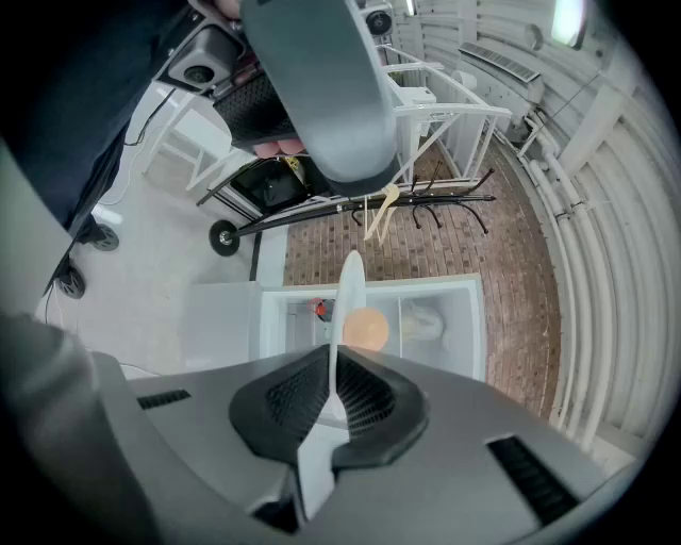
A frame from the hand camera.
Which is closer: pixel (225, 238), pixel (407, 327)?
Pixel (407, 327)
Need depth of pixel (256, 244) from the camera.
Approximately 1391 millimetres
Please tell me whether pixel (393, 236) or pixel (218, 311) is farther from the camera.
Pixel (393, 236)
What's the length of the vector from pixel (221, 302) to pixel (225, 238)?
Approximately 706 millimetres
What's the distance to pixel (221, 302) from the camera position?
Approximately 616 millimetres
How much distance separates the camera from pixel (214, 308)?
Approximately 623 millimetres
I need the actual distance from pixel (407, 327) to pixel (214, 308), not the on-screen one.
Approximately 901 millimetres
